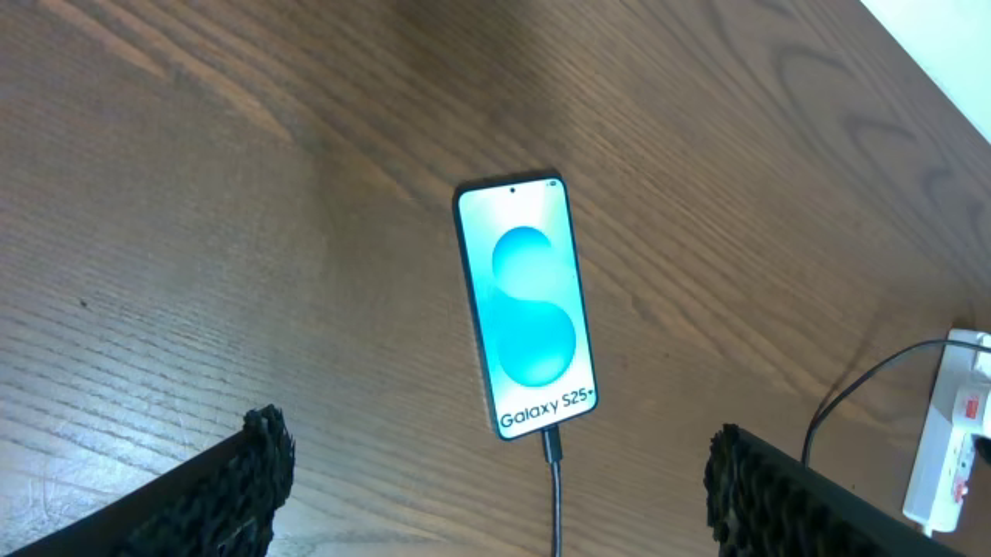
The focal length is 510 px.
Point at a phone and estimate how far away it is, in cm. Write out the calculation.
Position in the image: (511, 208)
Edges: (506, 177), (547, 426)
Span in the image = sqrt((547 - 506)^2 + (426 - 177)^2) = 252 px
Physical span: about 15.9 cm
Depth = focal length * physical span / span in the image = 510 * 15.9 / 252 = 32.2 cm
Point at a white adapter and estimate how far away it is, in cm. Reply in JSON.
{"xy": [945, 457], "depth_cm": 49.6}
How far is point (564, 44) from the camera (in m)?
0.326
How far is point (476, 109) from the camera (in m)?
0.302
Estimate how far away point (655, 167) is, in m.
0.360
